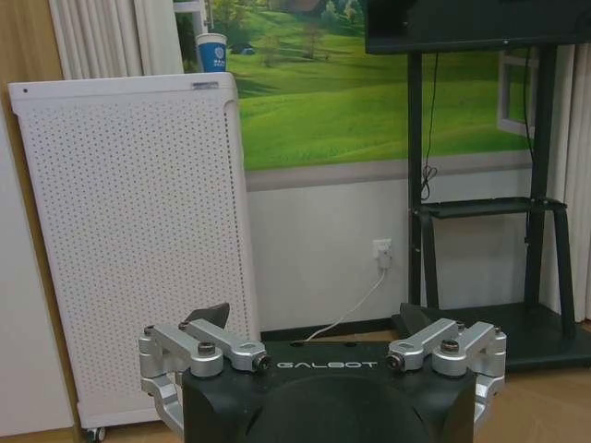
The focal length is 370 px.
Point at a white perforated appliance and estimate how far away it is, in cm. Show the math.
Position in the image: (134, 159)
Edge pixels: (48, 256), (248, 228)
Size in the image = sqrt((248 - 48)^2 + (256 - 228)^2) = 202 px
Real size: about 54.8 cm
Depth = focal length * real size / size in the image = 370 * 54.8 / 202 = 100.4 cm
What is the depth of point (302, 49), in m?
1.401
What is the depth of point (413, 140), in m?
1.391
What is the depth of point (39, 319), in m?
1.014
